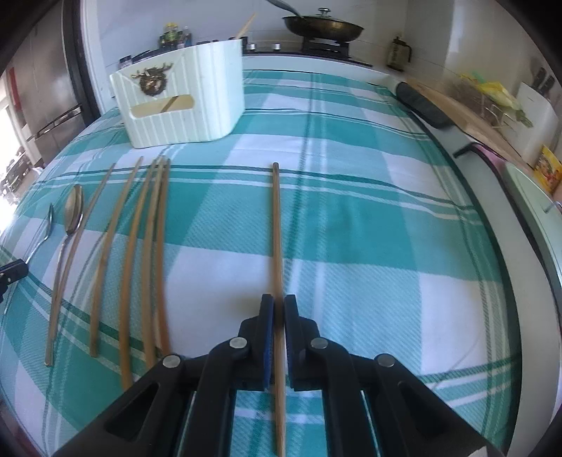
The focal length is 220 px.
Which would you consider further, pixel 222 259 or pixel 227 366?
pixel 222 259

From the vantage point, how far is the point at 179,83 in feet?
0.553

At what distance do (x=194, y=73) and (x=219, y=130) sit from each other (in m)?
0.083

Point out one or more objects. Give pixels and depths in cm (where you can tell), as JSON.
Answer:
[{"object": "lidded pan", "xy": [323, 26]}, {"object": "sink", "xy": [533, 210]}, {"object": "cream utensil holder", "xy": [196, 105], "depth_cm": 19.4}, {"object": "gas hob", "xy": [316, 47]}, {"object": "lone wooden chopstick", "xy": [276, 229], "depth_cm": 15.9}]

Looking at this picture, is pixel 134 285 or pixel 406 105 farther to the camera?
pixel 406 105

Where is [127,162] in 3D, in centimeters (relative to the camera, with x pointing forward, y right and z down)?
(22.2, -20.0, -10.7)

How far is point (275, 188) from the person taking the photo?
0.606ft

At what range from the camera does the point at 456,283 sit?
0.426 feet

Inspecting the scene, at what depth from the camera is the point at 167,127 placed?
217 mm

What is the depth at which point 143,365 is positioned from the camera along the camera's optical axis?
9.9 centimetres

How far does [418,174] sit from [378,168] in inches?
2.30

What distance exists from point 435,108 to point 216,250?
40.5 cm

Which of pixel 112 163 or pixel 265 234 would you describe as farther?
pixel 112 163

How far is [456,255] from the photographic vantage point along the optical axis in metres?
0.145

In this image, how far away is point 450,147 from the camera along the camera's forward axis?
22.1 centimetres

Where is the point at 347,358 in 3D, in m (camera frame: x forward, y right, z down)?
(0.065, 0.024, 0.040)

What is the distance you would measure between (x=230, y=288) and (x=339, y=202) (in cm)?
11.4

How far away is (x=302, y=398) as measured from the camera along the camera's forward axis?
9.5 centimetres
